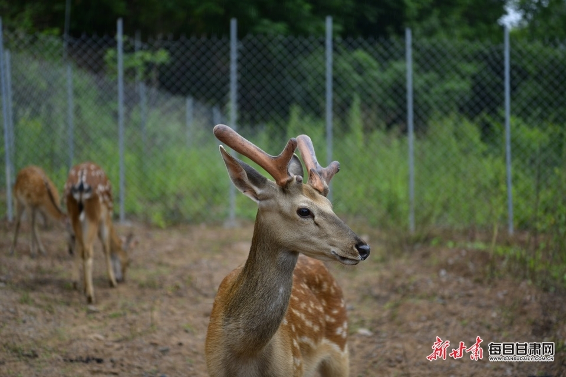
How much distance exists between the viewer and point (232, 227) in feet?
59.9

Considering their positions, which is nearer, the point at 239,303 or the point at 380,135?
the point at 239,303

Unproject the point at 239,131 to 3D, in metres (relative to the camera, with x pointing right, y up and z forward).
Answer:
(-0.80, 1.05, 22.27)

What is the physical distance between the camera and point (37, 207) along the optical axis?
47.4 ft

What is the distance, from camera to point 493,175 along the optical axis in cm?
1599

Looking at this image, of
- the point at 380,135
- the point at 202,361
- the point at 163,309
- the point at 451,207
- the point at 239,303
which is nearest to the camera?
the point at 239,303

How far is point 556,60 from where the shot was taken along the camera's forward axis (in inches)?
717

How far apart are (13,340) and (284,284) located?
12.5ft

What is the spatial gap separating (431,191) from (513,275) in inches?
227

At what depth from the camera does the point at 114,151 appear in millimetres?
20391

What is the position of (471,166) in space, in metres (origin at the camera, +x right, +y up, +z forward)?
(2.71, 0.31, 17.58)

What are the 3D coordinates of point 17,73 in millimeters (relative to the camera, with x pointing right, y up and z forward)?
(-4072, 1758, 18719)

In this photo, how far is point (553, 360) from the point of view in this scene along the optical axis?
820 centimetres

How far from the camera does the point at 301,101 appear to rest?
83.9 ft

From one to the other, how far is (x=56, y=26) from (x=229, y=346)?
31.6 metres

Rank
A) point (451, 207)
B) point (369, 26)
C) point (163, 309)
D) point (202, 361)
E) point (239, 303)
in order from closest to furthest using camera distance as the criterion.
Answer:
point (239, 303), point (202, 361), point (163, 309), point (451, 207), point (369, 26)

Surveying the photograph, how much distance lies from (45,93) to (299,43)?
8.50m

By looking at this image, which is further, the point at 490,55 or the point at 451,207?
the point at 490,55

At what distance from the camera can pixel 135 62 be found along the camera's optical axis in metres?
19.3

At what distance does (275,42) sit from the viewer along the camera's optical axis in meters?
26.6

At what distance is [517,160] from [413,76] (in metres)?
7.15

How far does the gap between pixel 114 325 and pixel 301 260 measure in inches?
123

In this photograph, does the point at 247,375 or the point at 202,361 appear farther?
the point at 202,361
